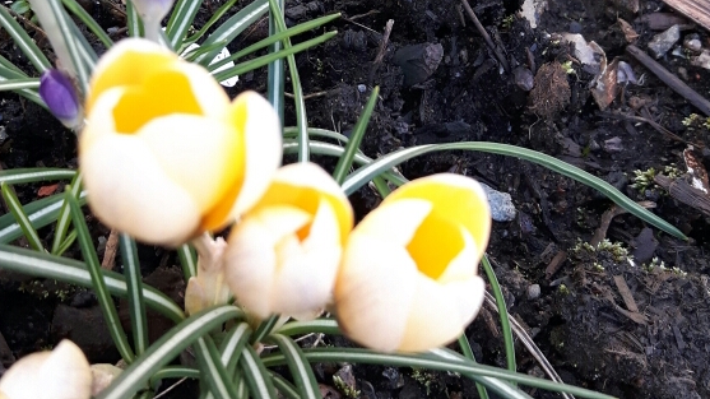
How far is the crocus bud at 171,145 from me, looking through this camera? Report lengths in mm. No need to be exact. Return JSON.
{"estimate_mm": 174}
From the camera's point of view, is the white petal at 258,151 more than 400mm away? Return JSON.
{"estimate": false}
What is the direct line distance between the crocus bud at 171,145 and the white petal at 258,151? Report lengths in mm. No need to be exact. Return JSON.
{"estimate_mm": 16}
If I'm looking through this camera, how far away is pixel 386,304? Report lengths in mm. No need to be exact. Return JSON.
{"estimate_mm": 191}
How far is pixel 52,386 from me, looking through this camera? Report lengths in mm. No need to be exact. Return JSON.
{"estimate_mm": 200}
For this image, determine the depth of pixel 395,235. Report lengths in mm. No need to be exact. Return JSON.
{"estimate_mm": 193}
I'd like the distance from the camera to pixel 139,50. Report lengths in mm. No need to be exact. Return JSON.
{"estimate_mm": 183}
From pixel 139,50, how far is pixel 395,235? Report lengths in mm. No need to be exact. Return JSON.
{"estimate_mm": 55}
